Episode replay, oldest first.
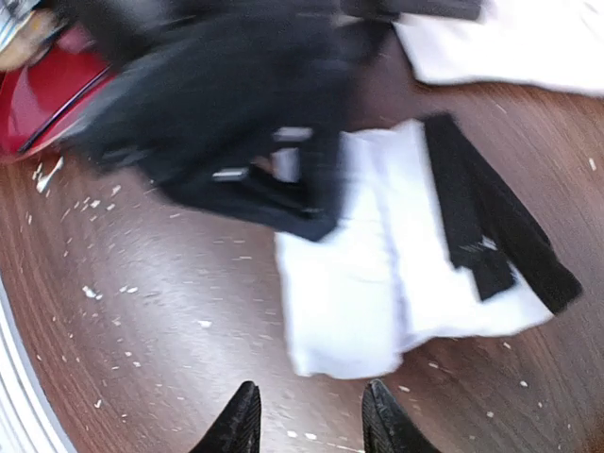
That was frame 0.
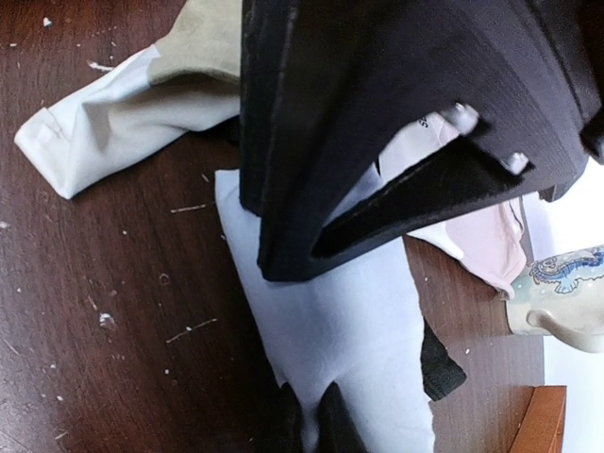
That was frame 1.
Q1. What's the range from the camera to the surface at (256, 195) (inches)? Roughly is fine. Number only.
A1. 3

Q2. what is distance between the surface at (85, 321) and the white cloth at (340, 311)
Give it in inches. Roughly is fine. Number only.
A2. 3

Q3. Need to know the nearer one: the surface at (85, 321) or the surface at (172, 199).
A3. surface at (85, 321)

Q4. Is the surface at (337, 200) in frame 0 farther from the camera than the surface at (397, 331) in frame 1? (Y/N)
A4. Y

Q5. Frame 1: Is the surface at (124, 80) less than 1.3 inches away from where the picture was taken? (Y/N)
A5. N

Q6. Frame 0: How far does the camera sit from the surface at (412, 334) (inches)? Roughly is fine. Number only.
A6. 5

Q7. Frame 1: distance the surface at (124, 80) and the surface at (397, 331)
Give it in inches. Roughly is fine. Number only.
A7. 4

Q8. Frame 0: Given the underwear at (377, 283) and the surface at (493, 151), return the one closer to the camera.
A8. underwear at (377, 283)

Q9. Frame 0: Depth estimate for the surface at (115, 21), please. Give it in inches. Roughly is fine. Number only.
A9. 2

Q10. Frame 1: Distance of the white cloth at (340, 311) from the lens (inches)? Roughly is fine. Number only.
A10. 3

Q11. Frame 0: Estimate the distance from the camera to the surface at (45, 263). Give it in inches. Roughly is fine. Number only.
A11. 7

